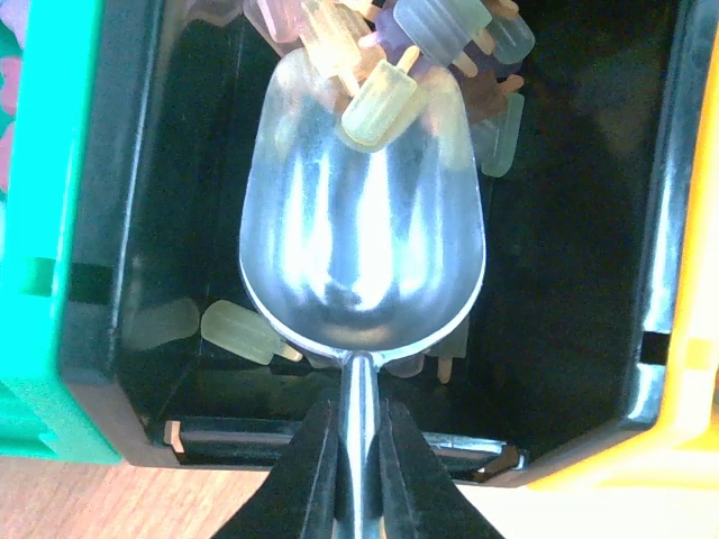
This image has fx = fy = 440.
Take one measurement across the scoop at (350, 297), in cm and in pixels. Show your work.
True size ~ 4.7 cm
Endpoints: (245, 287), (469, 309)
Size in pixels = sqrt((469 - 245)**2 + (309 - 287)**2) = 225 px
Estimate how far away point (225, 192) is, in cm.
14.6
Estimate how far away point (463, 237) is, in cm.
10.1
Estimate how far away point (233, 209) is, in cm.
14.7
